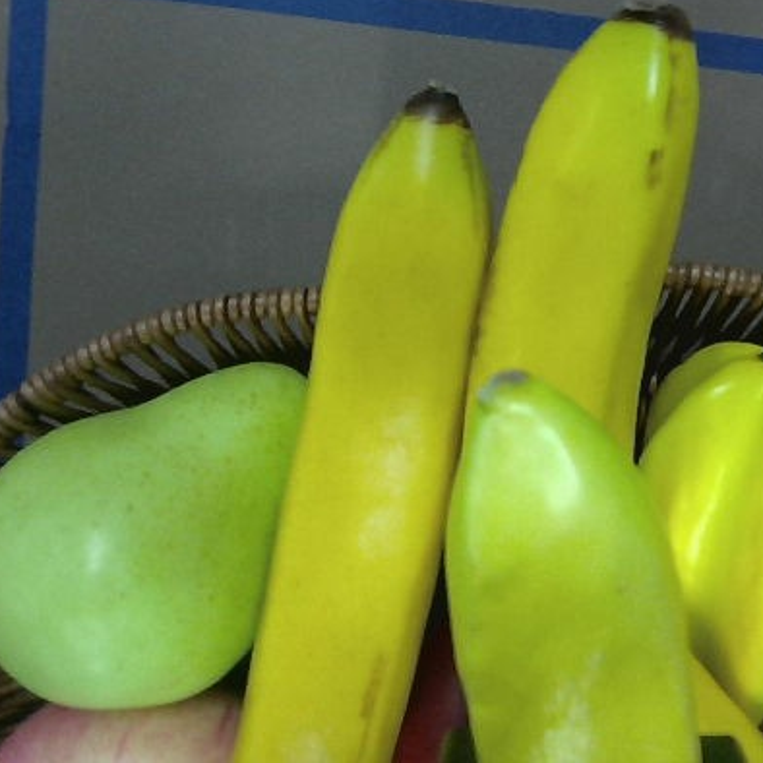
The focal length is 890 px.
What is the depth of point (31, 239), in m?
0.255
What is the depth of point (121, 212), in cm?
25.6
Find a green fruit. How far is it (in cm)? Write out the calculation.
Position in the image: (111, 560)
Endpoints: (80, 705), (145, 402)
Apparent size = √((145 − 80)² + (705 − 402)²) = 310 px
Real size ≈ 6.7 cm
Distance = focal length × real size / apparent size = 890 × 6.7 / 310 = 19.2 cm
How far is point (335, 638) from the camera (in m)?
0.184
